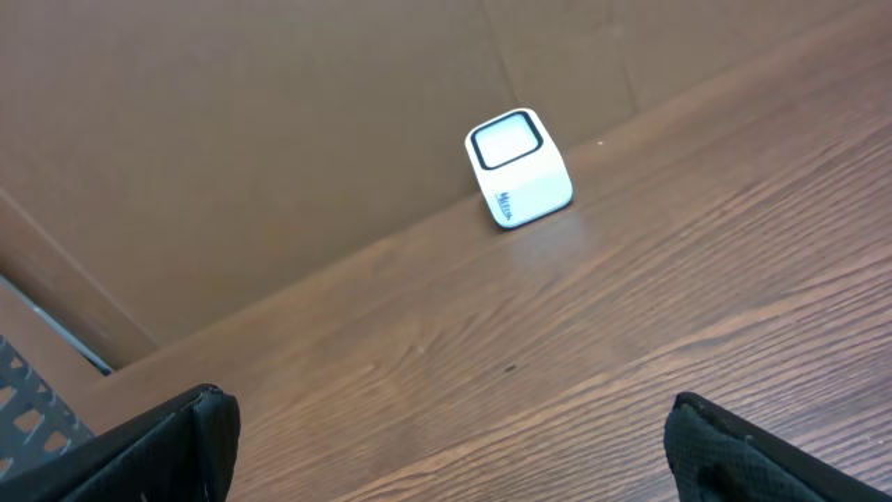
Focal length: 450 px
Q1. Teleop question: on the wrist feed, do I drive up or down to aim at the grey slotted basket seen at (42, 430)?
A1. down

Q2. Relative to where the hand is now, is the grey slotted basket left or right?
A2. left

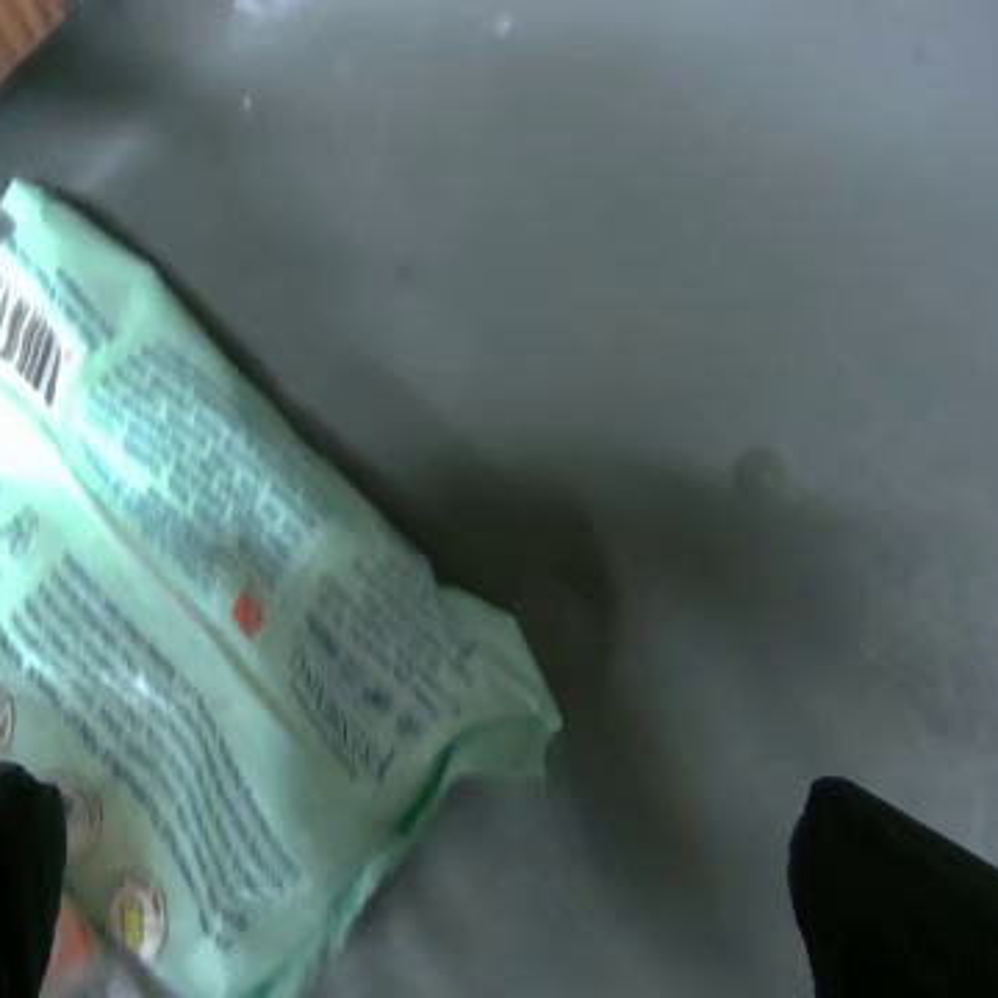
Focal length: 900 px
Q3. Relative to where the hand is now, is the pale green packet left or right?
A3. left

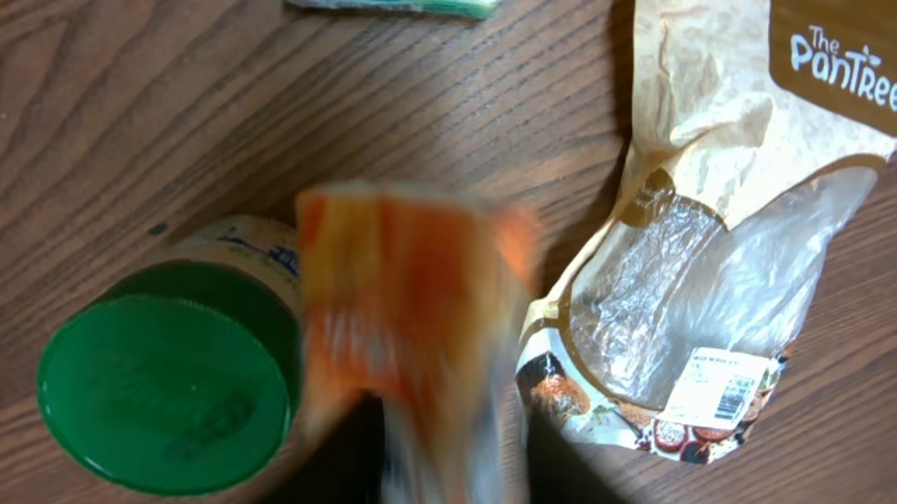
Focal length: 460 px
Q4. Relative to where the hand is now, is the cream snack packet seen at (662, 328) left or right?
A4. right

